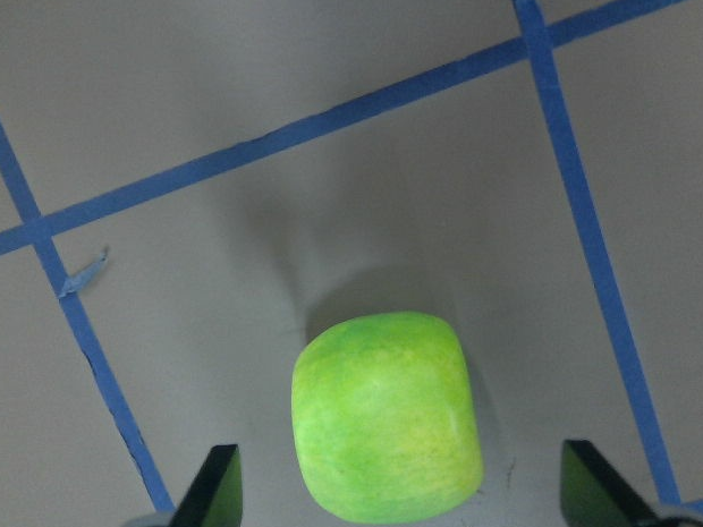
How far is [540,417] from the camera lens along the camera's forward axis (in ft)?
0.813

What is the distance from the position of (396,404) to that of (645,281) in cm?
13.1

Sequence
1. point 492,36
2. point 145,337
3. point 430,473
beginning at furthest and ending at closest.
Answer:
point 145,337, point 492,36, point 430,473

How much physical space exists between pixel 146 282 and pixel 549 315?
184mm

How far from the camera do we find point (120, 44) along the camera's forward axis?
22.4 centimetres

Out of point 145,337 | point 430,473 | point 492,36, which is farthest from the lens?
point 145,337

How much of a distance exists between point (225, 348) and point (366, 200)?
96 millimetres

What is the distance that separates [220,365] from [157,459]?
0.059m

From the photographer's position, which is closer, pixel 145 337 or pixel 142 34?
pixel 142 34

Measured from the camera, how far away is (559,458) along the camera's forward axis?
251 millimetres

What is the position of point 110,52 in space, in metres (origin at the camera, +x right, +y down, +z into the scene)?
(-0.102, -0.090, 0.225)

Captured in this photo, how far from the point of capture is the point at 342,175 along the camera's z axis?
0.231 meters

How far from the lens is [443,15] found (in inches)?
8.58

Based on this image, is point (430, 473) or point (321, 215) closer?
point (430, 473)

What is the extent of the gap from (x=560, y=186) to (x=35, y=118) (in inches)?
9.09

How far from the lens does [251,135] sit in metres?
0.229

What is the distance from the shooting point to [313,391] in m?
0.194

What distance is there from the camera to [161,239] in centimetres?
23.8

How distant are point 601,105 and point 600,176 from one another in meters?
0.029

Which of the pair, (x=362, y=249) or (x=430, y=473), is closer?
(x=430, y=473)

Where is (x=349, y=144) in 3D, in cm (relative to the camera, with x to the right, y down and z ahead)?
(-0.1, -5.2, 22.8)

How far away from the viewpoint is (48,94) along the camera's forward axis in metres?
0.229

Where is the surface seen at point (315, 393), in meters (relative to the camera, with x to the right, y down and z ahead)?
(-0.013, 0.048, 0.194)
